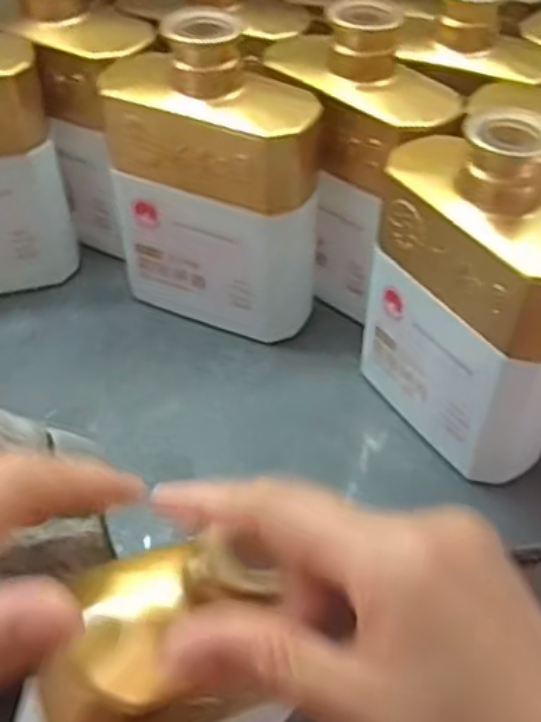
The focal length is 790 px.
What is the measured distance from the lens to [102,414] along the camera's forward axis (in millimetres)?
431

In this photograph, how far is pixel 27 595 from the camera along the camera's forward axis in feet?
0.620

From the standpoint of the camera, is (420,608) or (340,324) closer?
(420,608)

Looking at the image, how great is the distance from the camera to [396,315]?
1.282 feet

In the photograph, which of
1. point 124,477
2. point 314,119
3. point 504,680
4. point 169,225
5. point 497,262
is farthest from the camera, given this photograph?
point 169,225

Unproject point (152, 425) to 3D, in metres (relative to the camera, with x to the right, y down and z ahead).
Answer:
(-0.063, 0.035, 0.426)

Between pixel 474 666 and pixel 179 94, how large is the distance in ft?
0.985

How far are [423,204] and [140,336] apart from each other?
203mm

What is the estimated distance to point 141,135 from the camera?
402 mm

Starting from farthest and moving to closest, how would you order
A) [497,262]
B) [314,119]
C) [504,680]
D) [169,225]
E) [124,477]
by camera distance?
[169,225]
[314,119]
[497,262]
[124,477]
[504,680]

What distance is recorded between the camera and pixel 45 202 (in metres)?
0.473

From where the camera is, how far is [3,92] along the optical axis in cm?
42.0

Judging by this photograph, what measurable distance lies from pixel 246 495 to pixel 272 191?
21.4 centimetres

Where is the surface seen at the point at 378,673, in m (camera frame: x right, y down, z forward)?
(0.027, 0.078, 0.192)

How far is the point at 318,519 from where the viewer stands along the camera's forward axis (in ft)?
0.671

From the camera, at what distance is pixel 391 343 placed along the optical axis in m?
0.407

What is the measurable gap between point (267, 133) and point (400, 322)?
0.111 m

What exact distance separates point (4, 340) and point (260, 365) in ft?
0.493

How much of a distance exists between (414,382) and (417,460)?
42 millimetres

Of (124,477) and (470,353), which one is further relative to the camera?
(470,353)

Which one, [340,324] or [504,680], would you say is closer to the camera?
[504,680]

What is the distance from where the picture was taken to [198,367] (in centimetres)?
45.6

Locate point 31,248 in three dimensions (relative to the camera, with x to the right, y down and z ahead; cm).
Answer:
(-14.2, -6.7, 48.4)
